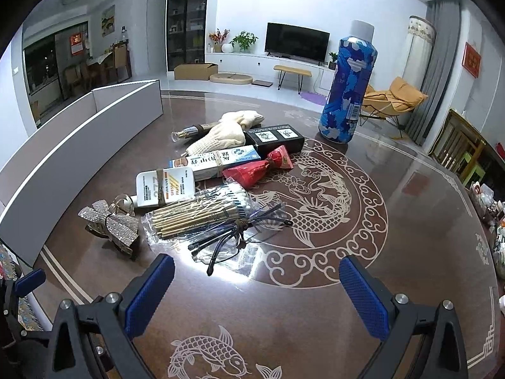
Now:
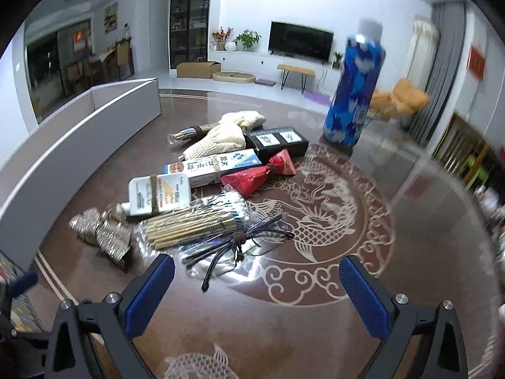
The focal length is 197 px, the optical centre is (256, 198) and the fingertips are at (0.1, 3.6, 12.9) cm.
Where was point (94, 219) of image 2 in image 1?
[103, 210]
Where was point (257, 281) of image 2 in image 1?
[258, 264]
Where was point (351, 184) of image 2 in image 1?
[346, 177]
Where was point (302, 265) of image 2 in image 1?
[301, 250]
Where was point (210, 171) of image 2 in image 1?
[212, 165]
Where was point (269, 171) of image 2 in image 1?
[268, 165]
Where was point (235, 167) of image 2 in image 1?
[236, 161]
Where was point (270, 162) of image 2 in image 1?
[268, 157]
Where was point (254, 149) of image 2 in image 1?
[253, 145]
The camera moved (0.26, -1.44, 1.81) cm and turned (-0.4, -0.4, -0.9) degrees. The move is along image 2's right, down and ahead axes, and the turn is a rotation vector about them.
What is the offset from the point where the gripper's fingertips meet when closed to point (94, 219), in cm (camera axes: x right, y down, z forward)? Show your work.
Match in image 1: (103, 210)
Lens distortion: too large to triangulate
Depth by eye ~ 17.4 cm
Right of the camera ~ -19.2 cm
Down from the camera ~ 2.4 cm
From the fingertips = (right, down, depth) - fingertips = (-19.2, 2.4, 17.4) - (0.1, 3.6, 12.9) = (-19.3, -1.2, 4.5) cm
Is that point where the fingertips would close? no
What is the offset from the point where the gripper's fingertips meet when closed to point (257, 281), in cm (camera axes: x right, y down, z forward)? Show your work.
Match in image 1: (258, 264)
Lens distortion: too large to triangulate
Depth by eye ~ 20.2 cm
Right of the camera ~ 0.1 cm
Down from the camera ~ 9.0 cm
From the fingertips = (right, down, depth) - fingertips = (0.1, 9.0, 20.2) - (0.1, 3.6, 12.9) = (0.0, 5.4, 7.3) cm
Is that point where the fingertips would close? no
